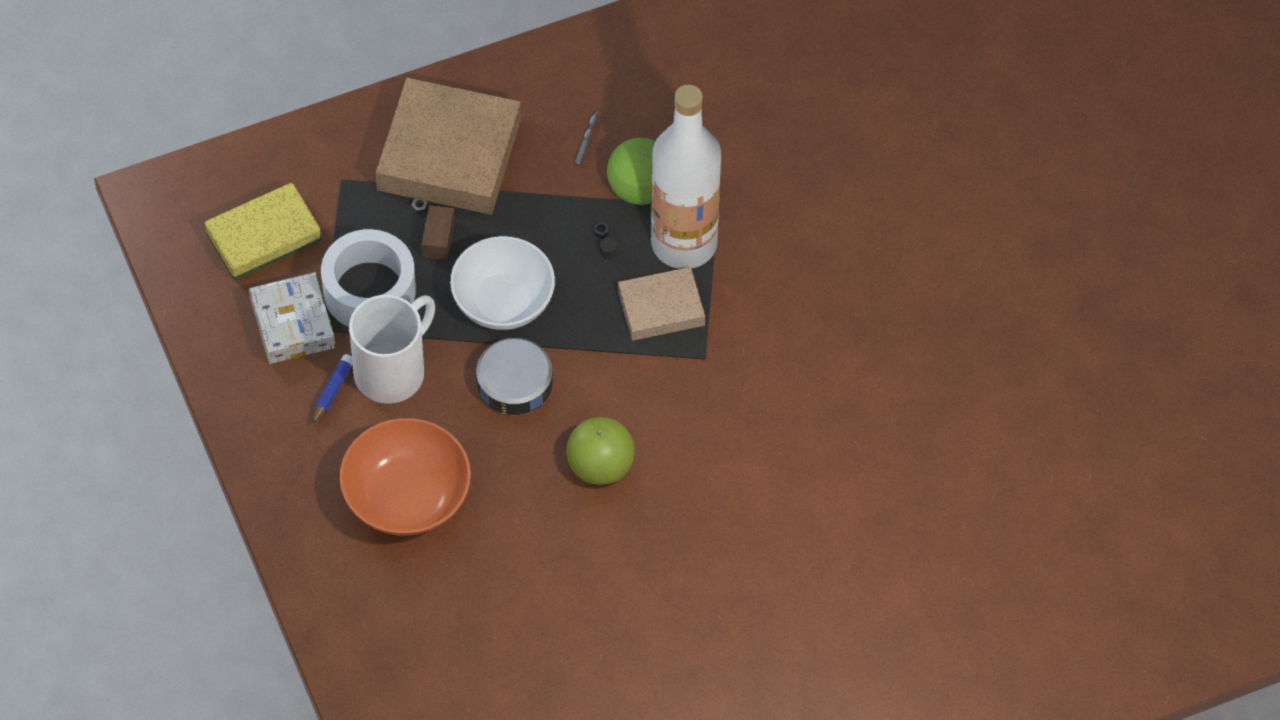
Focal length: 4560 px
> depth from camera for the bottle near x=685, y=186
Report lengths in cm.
505 centimeters.
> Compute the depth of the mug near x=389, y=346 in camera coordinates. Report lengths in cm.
515 centimeters.
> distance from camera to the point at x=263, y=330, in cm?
513 centimeters.
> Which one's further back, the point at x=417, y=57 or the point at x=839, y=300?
The point at x=417, y=57.
